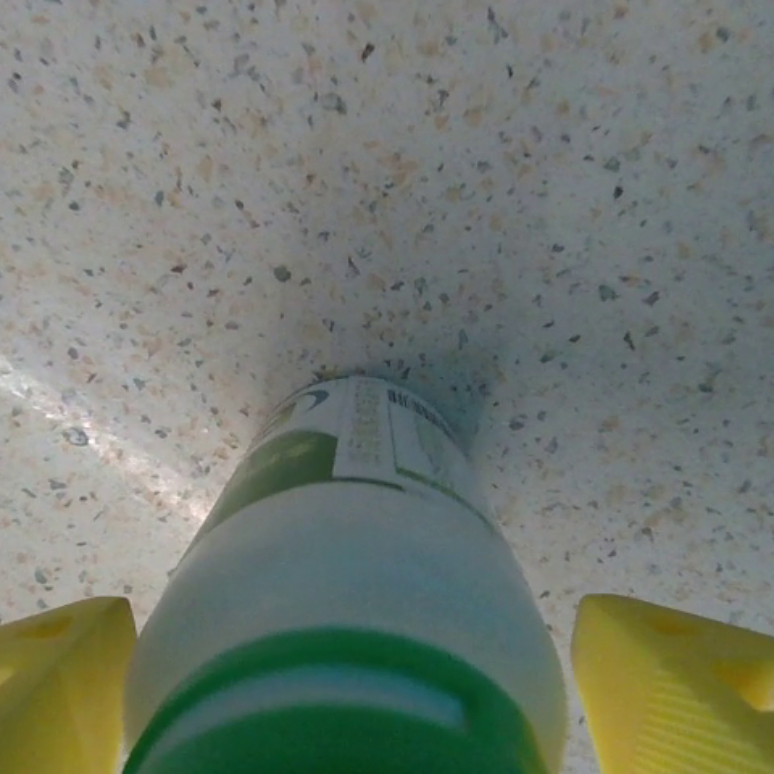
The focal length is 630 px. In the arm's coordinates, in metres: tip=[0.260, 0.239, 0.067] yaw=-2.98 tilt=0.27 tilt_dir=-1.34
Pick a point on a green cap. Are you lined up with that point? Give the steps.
Green cap: at (342, 734)
Going straight down, the gripper lands at: (356, 494)
Offset right in the image ≈ 0.000 m
Offset up in the image ≈ 0.018 m, ignoring height (the point only appears below the landing spot because of the viewpoint)
Image right, in the arm's axes = (cos(yaw), sin(yaw)) = (cos(-2.98), sin(-2.98)) = (-0.987, -0.161)
Image up, in the arm's axes = (-sin(yaw), cos(yaw)) = (0.161, -0.987)
Move = offset right · image right + offset up · image up = 0.000 · (-0.987, -0.161) + 0.018 · (0.161, -0.987) = (0.003, -0.018) m
Goal = tip + move = (0.260, 0.239) + (0.003, -0.018) = (0.263, 0.221) m
Length of the move = √(0.003² + (-0.018)²) = 0.018 m
Lined up (within 0.02 m)? 0.018 < 0.02, so yes
